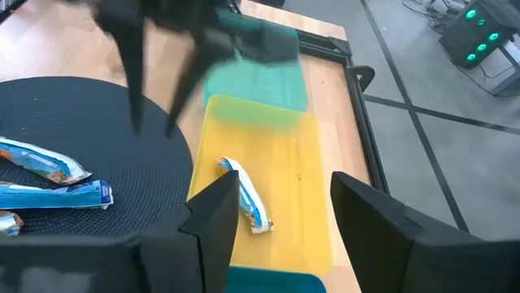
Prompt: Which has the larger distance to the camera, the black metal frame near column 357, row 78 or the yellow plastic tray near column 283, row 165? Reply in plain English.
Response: Of the black metal frame near column 357, row 78 and the yellow plastic tray near column 283, row 165, the one farther from the camera is the black metal frame.

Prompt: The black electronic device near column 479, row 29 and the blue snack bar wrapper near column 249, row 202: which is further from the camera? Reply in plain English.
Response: As for the black electronic device near column 479, row 29 and the blue snack bar wrapper near column 249, row 202, the farther away is the black electronic device.

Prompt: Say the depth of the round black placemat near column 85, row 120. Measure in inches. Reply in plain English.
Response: The distance from the camera to the round black placemat near column 85, row 120 is 16.2 inches.

